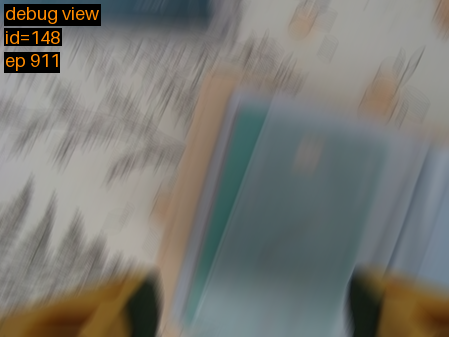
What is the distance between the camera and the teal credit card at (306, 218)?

4.8 in

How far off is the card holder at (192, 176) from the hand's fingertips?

2.1 in

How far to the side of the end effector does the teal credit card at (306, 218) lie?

right: 0.8 in

